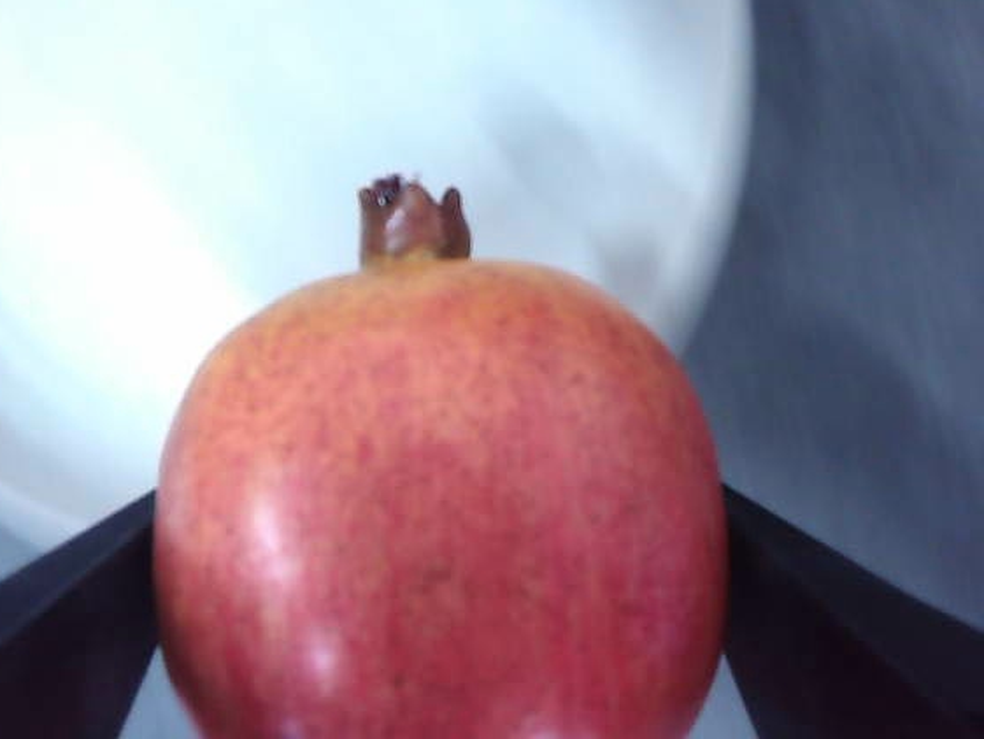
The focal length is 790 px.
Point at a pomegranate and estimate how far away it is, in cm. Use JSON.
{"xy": [441, 520], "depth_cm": 8.2}
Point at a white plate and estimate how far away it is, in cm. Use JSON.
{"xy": [135, 99], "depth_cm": 18.2}
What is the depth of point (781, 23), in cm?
16.6
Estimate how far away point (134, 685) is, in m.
0.106
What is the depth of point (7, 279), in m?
0.189
